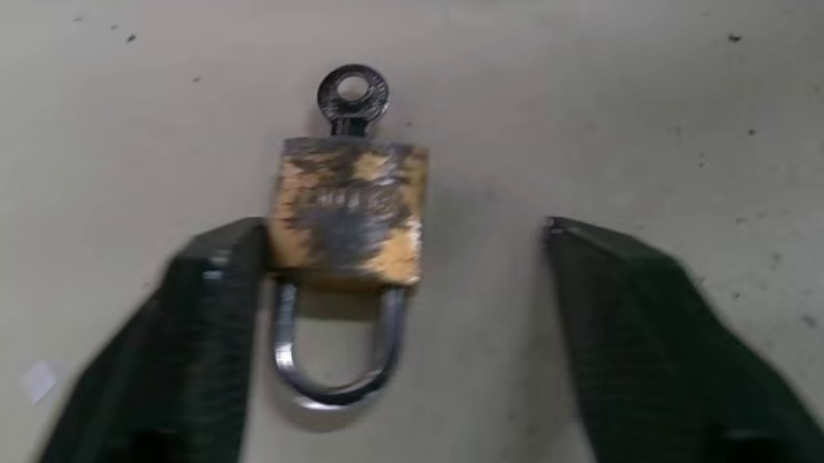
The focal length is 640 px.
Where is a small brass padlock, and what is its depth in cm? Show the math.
Location: (350, 191)
Edge pixels: (336, 407), (356, 65)
Span in pixels = sqrt((356 - 336)^2 + (407 - 65)^2) = 343 px
Actual span ≈ 5.6 cm
Distance = focal length * actual span / span in pixels = 640 * 5.6 / 343 = 10.4 cm
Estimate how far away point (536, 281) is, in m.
0.10
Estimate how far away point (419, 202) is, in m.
0.10
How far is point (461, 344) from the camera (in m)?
0.10
